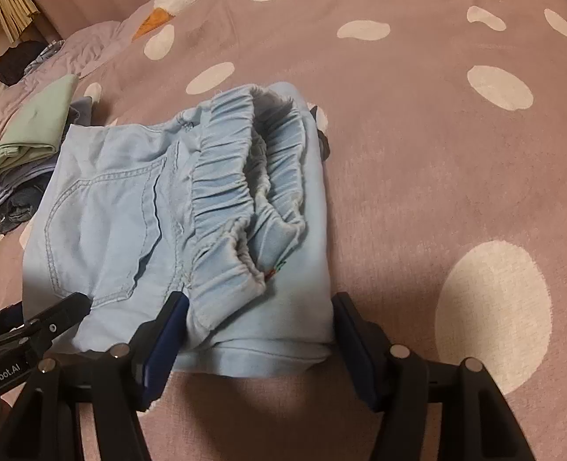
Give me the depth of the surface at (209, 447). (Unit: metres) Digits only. 0.091
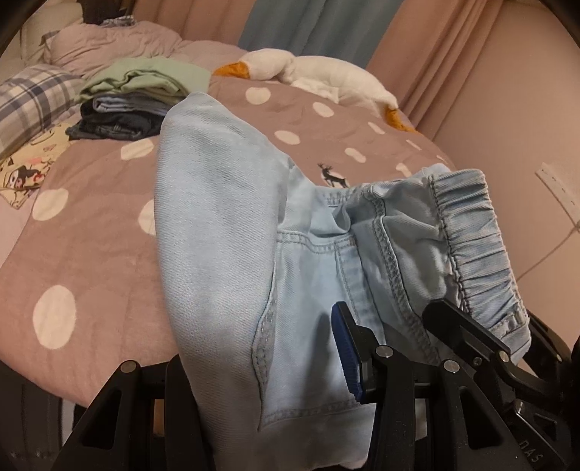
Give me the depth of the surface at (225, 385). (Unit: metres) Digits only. 0.064
